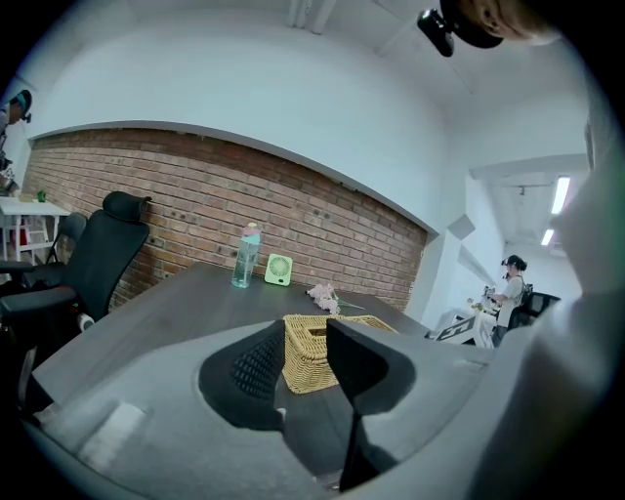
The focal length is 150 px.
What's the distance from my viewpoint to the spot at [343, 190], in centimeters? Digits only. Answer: 91
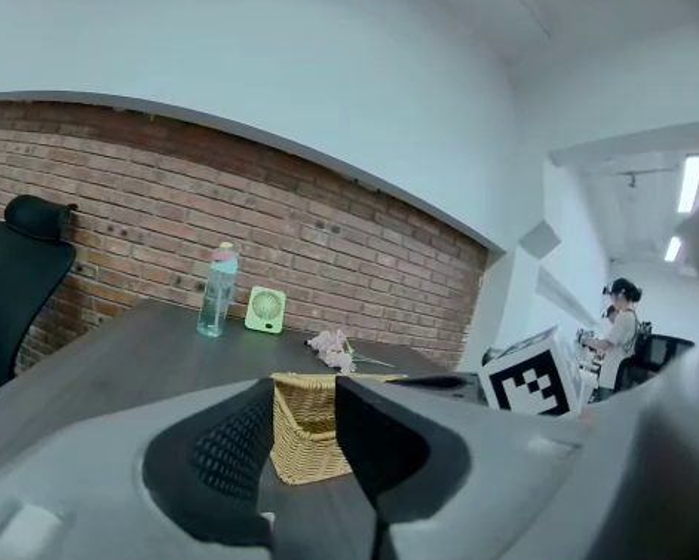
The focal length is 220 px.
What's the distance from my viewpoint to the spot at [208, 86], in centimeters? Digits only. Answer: 51
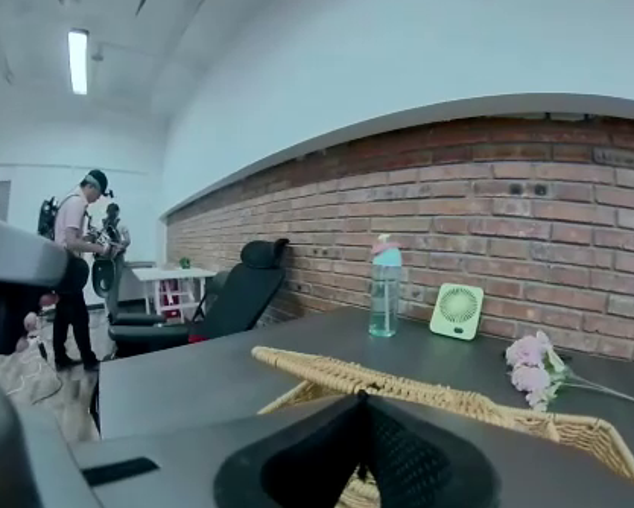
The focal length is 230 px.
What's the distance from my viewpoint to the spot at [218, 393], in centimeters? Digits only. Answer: 33
